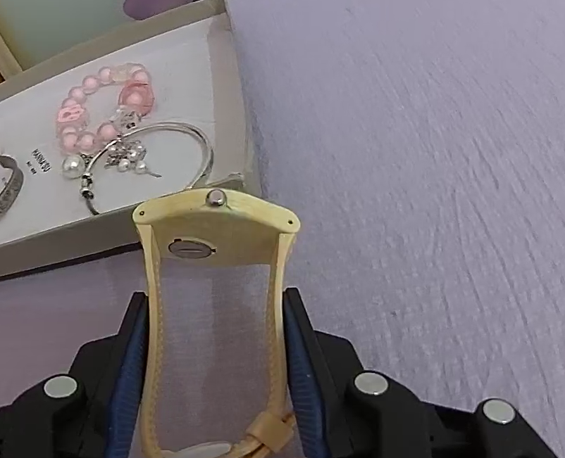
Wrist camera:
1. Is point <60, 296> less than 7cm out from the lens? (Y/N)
N
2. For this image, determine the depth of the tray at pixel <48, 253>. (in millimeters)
Roughly 172mm from the viewpoint.
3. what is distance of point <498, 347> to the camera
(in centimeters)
Maybe 12.4cm.
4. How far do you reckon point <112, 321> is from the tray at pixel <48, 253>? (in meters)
I'd say 0.046m.
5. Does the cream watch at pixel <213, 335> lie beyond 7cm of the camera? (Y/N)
Y
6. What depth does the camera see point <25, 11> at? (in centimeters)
Estimated at 56.9cm.
